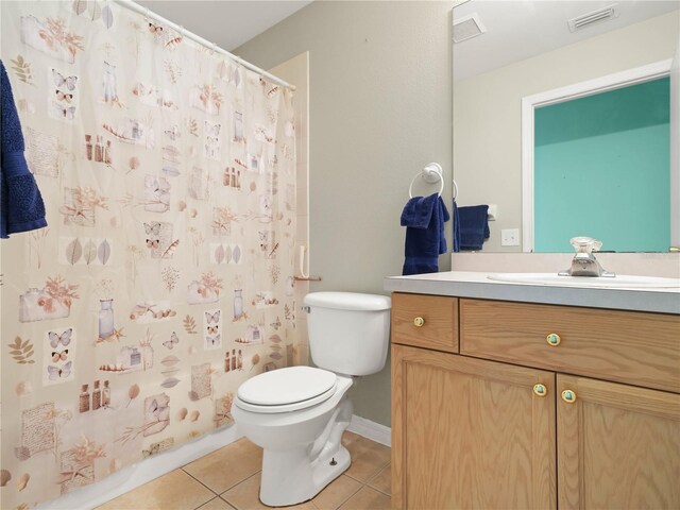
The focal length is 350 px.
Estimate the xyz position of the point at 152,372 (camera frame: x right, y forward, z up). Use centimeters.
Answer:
(-79, 149, -49)

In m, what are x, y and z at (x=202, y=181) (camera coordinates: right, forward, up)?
(-0.65, 1.67, 0.35)

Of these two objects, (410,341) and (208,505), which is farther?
(208,505)

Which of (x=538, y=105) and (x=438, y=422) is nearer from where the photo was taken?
(x=438, y=422)

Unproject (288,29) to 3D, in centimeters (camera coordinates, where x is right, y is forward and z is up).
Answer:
(-32, 218, 139)

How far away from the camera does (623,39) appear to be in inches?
48.1

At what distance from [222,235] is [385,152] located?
91 centimetres

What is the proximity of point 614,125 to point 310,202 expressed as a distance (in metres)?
1.42

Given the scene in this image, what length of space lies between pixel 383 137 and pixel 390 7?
63 cm

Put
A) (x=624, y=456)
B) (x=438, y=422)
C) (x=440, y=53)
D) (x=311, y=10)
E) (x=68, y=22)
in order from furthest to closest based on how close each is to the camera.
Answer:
(x=311, y=10), (x=440, y=53), (x=68, y=22), (x=438, y=422), (x=624, y=456)

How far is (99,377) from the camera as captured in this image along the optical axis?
1334 millimetres

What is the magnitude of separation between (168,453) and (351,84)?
1.99m

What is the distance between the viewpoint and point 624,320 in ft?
2.52

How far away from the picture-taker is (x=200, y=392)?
5.44ft

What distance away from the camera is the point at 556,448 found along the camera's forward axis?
2.79 feet

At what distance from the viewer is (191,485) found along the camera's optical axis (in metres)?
1.48

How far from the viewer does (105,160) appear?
135 cm

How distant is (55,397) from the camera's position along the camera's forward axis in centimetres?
123

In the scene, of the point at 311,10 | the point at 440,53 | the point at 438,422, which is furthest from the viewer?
the point at 311,10

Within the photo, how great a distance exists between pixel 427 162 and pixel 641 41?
0.81m

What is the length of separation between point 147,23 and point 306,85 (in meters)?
0.85

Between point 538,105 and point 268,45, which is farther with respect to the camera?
point 268,45

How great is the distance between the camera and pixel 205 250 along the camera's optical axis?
5.50 feet
